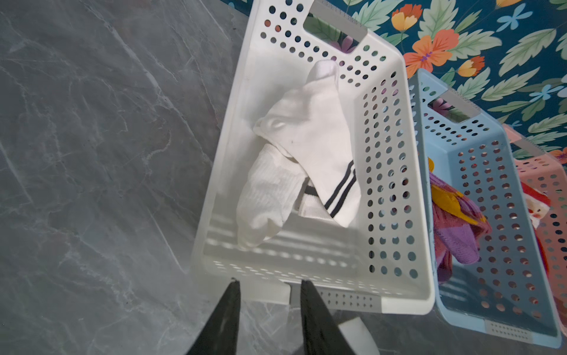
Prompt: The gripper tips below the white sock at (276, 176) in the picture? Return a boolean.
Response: True.

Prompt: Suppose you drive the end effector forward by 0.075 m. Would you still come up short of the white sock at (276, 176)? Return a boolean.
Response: True

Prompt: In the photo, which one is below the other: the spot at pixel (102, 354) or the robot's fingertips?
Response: The spot at pixel (102, 354).

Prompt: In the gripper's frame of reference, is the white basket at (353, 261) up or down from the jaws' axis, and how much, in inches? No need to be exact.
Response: Down by 4 in.

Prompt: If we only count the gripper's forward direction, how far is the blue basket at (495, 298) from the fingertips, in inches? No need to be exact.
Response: Around 5 in.

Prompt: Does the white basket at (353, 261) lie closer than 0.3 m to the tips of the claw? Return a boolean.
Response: True

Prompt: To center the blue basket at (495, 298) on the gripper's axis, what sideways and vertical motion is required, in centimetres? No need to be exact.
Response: Right by 31 cm and down by 18 cm.

